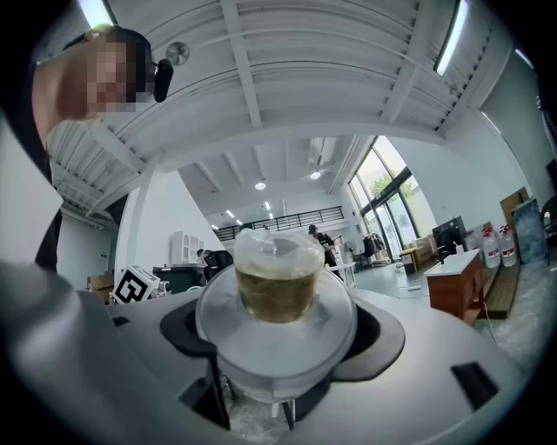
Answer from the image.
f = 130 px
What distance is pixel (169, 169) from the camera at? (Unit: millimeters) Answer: around 1485 millimeters
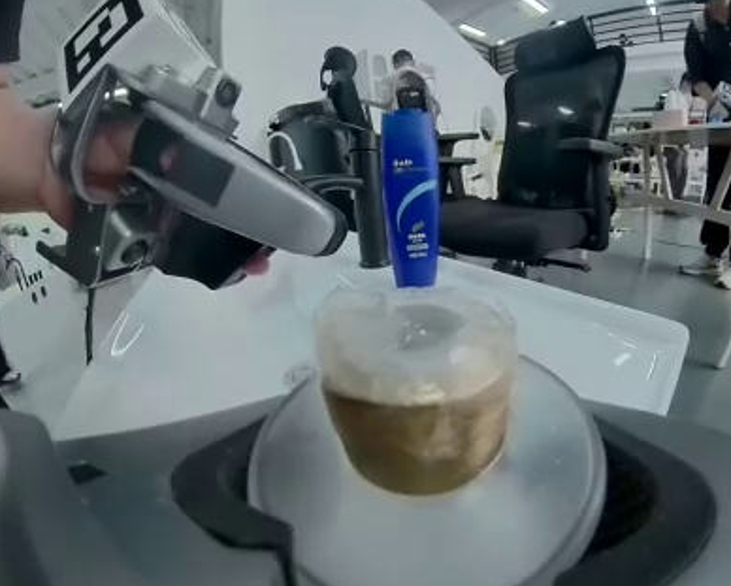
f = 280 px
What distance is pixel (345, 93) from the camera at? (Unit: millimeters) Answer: around 944 millimeters
